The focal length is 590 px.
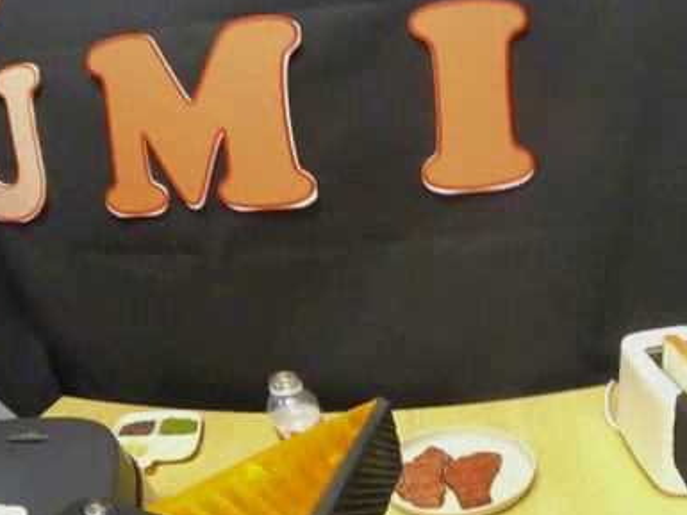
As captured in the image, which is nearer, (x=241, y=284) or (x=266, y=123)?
(x=266, y=123)

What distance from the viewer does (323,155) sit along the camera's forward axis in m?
0.78

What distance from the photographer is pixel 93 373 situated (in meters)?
1.00

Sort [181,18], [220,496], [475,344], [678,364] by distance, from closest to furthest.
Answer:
[220,496] → [678,364] → [181,18] → [475,344]

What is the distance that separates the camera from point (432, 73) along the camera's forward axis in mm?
725

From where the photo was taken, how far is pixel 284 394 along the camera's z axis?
0.64m

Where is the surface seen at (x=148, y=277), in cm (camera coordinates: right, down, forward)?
(-31.8, 4.7, 89.1)

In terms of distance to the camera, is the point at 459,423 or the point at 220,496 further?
the point at 459,423

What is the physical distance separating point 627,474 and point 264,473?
1.946 ft

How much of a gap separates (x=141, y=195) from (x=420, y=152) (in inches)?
17.06

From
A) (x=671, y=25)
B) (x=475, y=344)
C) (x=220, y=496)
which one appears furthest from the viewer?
(x=475, y=344)

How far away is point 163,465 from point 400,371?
16.05 inches

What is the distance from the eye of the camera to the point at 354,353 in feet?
2.88

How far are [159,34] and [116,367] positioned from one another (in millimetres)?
636

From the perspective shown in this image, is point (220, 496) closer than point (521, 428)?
Yes

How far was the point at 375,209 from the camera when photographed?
2.613 ft

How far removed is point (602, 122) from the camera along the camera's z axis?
2.325 feet

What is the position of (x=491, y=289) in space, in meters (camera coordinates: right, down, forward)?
(0.211, 0.055, 0.810)

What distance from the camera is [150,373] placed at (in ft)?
3.15

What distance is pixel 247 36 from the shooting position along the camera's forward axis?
2.428 feet

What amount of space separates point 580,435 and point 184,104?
2.424 feet

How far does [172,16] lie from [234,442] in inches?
27.43

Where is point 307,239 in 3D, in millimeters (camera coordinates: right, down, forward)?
(-52, -27, 826)
